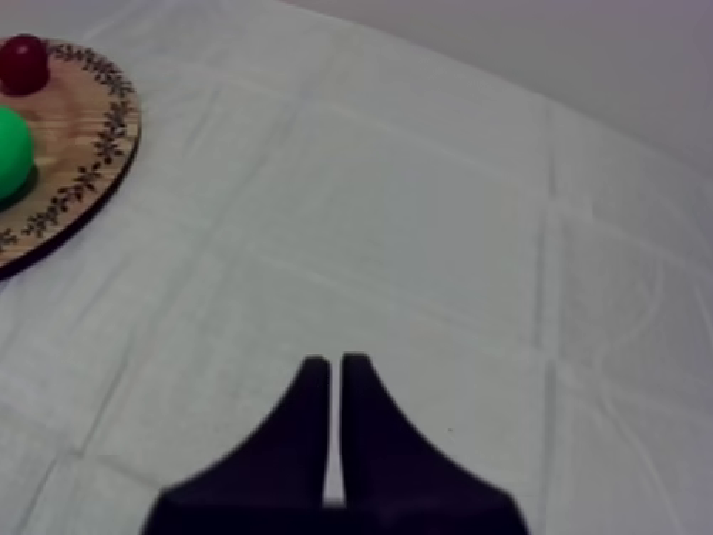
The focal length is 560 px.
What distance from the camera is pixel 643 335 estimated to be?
0.378 m

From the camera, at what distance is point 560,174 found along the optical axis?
1.598 feet

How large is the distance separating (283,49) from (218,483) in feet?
1.701

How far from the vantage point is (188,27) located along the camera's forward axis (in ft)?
1.688

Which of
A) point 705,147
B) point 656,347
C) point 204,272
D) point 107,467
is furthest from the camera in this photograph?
point 705,147

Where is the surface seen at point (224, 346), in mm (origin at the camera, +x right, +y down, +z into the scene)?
(-72, 43, 294)

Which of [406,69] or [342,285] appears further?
[406,69]

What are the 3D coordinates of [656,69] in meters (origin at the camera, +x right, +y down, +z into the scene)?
(0.348, -0.231, 0.544)

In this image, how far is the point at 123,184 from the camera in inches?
14.11

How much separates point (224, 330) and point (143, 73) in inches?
11.07

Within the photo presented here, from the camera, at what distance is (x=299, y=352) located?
11.92 inches

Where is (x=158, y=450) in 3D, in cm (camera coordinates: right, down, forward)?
(-9.7, 8.9, 24.8)

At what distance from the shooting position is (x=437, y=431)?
0.290 m

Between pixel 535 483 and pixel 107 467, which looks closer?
pixel 107 467

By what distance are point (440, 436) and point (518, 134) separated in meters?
0.337

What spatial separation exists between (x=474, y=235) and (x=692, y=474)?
235 mm

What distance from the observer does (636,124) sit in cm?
58.6

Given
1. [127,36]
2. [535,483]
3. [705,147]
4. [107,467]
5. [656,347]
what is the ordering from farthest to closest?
[705,147] > [127,36] > [656,347] > [535,483] > [107,467]

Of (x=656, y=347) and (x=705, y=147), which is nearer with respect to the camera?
(x=656, y=347)

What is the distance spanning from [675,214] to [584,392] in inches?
11.45

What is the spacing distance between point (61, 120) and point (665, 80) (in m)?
0.624

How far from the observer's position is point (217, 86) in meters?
0.457

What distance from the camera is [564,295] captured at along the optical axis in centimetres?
38.3
